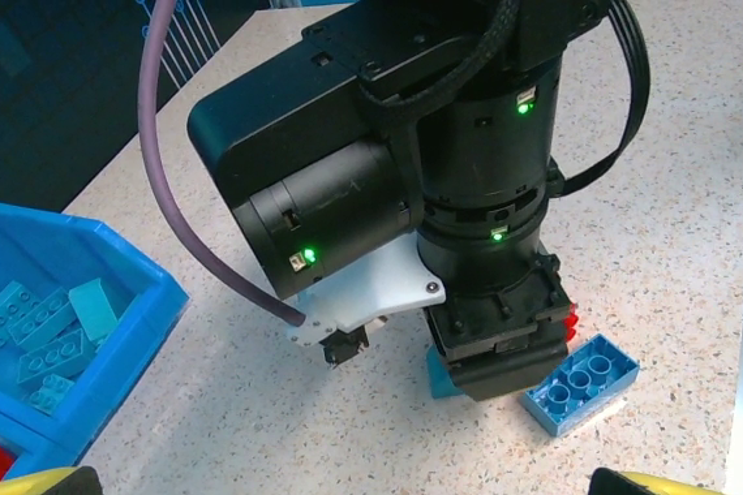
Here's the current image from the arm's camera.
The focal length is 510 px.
[request] In a mirror-image copy of this photo, is the light blue lego at column 593, row 374 to the left or right of the blue brick at column 67, row 354?
[reply] Left.
[request] If you listed the objects in the order a Hebrew reader scans a line, which comes last, the light blue lego at column 593, row 374 or the blue brick at column 67, row 354?
[reply] The blue brick.
